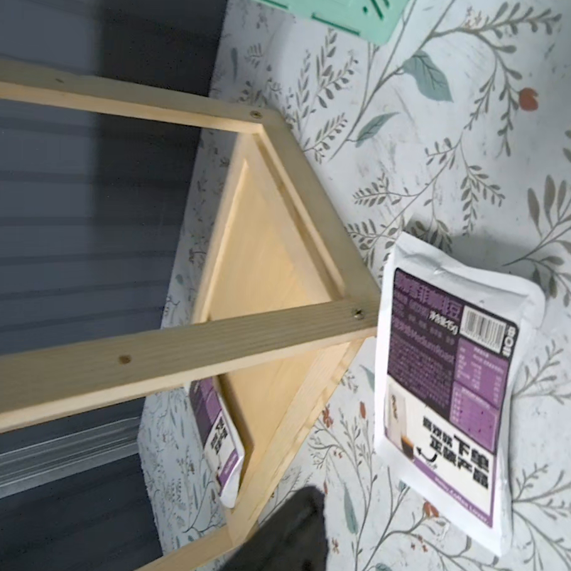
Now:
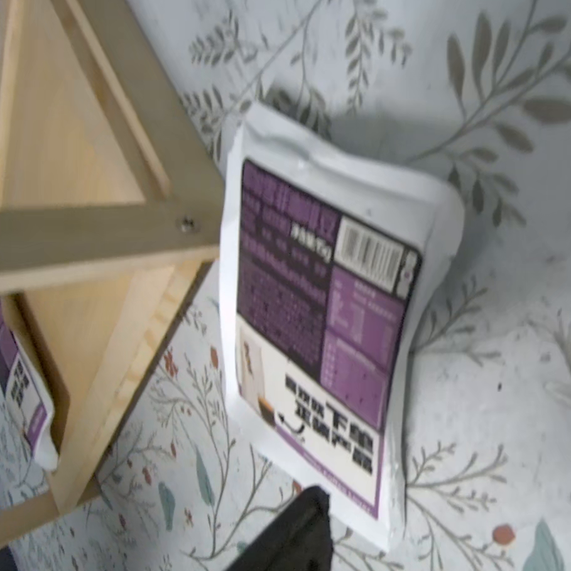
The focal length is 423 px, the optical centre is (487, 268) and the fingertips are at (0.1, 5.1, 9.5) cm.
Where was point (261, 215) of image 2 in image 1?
[408, 305]
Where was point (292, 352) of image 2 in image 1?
[429, 399]
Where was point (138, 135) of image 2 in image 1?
[324, 256]
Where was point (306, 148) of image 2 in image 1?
[438, 260]
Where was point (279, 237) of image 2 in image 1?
[421, 320]
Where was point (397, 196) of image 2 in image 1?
[500, 290]
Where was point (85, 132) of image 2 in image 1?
[287, 254]
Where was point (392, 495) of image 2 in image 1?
[503, 506]
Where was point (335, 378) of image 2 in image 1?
[460, 416]
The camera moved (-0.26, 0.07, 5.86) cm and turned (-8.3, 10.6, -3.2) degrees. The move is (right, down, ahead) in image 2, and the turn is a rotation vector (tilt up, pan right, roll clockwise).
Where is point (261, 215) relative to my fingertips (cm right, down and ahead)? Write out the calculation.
In image 1: (408, 305)
Lens distortion: small
Corrected for the turn = (408, 305) rotated by (8.3, -10.6, 3.2) degrees = (323, 237)
Disparity in x = 323 − 261 = 62 px
Pixels from centre = 323 − 487 = -164 px
Depth = (focal length × move right − pixels from centre × move ahead) ÷ disparity = (423 × (-0.26) − (-164) × 5.86) ÷ 62 = (-109.98 − (-961.04)) ÷ 62 = 851.06 ÷ 62 = 13.7 cm
Right of the camera = (x − centre x) × depth ÷ focal length = (261 − 487) × 13.7 ÷ 423 = -7.3 cm
Down from the camera = (y − centre y) × depth ÷ focal length = (215 − 268) × 13.7 ÷ 423 = -1.7 cm
From the fingertips = (right, down, depth) − fingertips = (-7.3, -1.7, 13.7) − (0.1, 5.1, 9.5) = (-7.4, -6.8, 4.2) cm
Would closing now pinch that exact spot? no
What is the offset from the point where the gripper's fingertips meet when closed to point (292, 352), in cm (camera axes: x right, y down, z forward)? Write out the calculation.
In image 1: (429, 399)
Lens distortion: small
Corrected for the turn = (429, 399) rotated by (8.3, -10.6, 3.2) degrees = (344, 333)
Disparity in x = 344 − 292 = 52 px
Pixels from centre = 344 − 487 = -143 px
Depth = (focal length × move right − pixels from centre × move ahead) ÷ disparity = (423 × (-0.26) − (-143) × 5.86) ÷ 52 = (-109.98 − (-837.98)) ÷ 52 = 728 ÷ 52 = 14.0 cm
Right of the camera ≈ -6.5 cm
Down from the camera ≈ 2.6 cm
From the fingertips = (right, down, depth) − fingertips = (-6.5, 2.6, 14.0) − (0.1, 5.1, 9.5) = (-6.6, -2.5, 4.5) cm
Would closing now pinch that exact spot? no
